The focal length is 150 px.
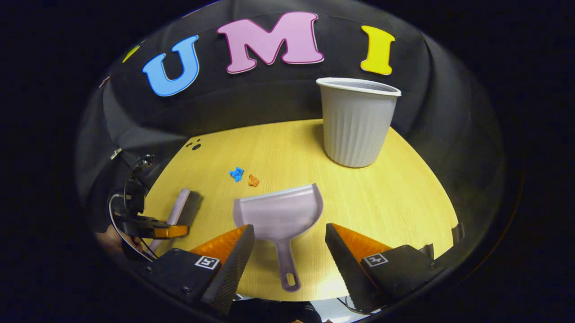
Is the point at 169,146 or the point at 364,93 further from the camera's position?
the point at 169,146

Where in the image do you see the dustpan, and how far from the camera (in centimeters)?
[278, 215], 29.6 centimeters

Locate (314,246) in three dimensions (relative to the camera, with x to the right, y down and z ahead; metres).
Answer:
(0.051, 0.182, 0.238)

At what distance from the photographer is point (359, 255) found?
75 mm

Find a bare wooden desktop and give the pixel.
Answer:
[404,193]

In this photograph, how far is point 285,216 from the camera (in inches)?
11.53

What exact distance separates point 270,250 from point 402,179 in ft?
1.333

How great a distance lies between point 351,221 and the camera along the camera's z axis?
26.8 centimetres

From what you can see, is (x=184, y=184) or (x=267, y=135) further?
(x=267, y=135)

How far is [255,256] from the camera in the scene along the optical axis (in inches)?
9.02

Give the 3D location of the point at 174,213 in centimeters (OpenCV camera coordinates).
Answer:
(-26.0, 12.6, 23.3)

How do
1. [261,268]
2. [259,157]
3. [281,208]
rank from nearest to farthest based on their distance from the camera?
[261,268]
[281,208]
[259,157]

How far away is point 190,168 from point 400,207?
0.671 m

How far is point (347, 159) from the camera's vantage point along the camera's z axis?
0.361 m

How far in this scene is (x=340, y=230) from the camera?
0.120 metres

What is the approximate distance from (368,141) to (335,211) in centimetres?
19.8

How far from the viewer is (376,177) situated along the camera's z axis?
1.136 feet

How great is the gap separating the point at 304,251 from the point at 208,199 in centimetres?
28.3

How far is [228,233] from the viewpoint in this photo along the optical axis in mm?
114

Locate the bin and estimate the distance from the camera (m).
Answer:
(357, 121), 0.268 m
